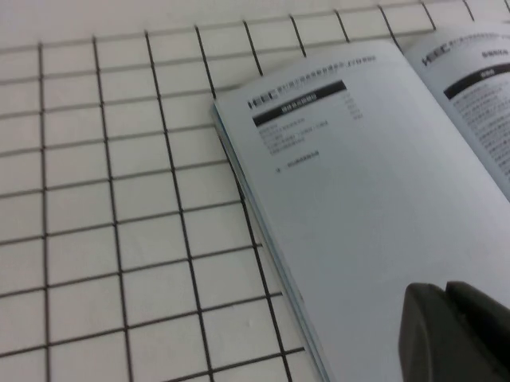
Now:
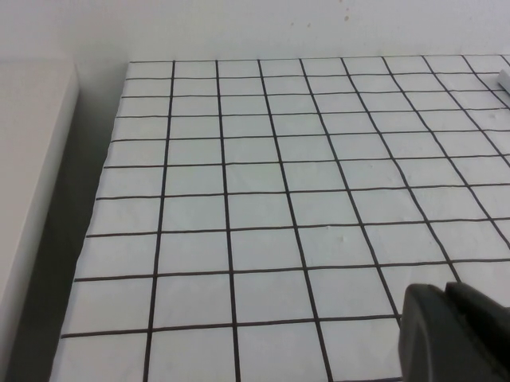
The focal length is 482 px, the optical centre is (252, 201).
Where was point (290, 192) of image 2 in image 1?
[192, 259]
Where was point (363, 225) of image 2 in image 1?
[270, 297]
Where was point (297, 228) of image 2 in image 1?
[201, 312]
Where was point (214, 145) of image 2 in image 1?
[102, 193]
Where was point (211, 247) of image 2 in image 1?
[109, 358]
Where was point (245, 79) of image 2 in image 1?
[133, 70]
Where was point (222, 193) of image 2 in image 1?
[116, 272]
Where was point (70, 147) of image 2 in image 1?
out of view
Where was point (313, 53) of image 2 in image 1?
[212, 19]
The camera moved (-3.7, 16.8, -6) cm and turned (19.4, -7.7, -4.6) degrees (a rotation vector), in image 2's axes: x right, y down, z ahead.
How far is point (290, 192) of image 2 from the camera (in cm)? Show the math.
In image 1: (192, 259)
Lens distortion: small
Corrected for the turn = (192, 259) rotated by (-19.4, 7.7, 4.6) degrees = (243, 434)
Shift in y = 434 - 192 = 242 px
Pixels from centre = 434 - 201 = 233 px
Depth = (focal length * move down - pixels from centre * move ahead) / shift = (482 * 16.8 - 233 * (-6)) / 242 = (8097.6 - (-1398)) / 242 = 9495.6 / 242 = 39.2 cm
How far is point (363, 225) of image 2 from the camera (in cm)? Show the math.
In image 1: (270, 297)
Lens distortion: small
Corrected for the turn = (270, 297) rotated by (-19.4, 7.7, 4.6) degrees = (327, 494)
Shift in y = 494 - 225 = 269 px
Pixels from centre = 494 - 201 = 293 px
Depth = (focal length * move down - pixels from centre * move ahead) / shift = (482 * 16.8 - 293 * (-6)) / 269 = (8097.6 - (-1758)) / 269 = 9855.6 / 269 = 36.6 cm
